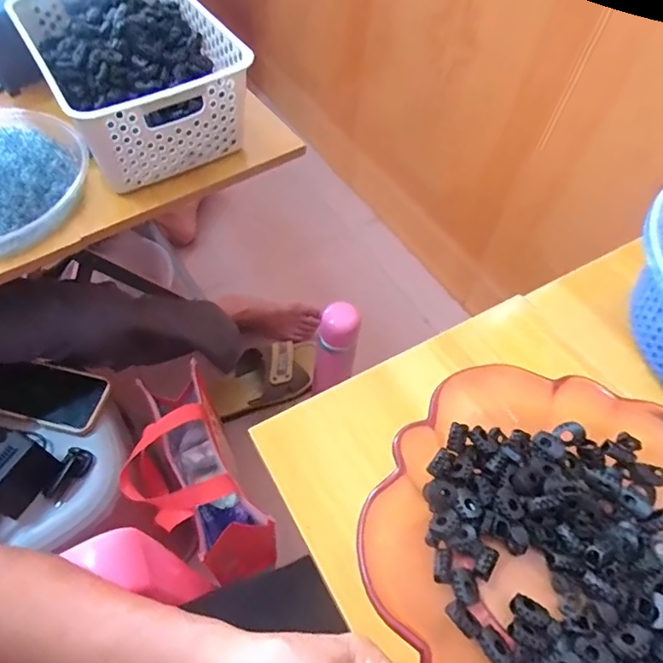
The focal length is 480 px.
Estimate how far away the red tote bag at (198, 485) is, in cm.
71.9
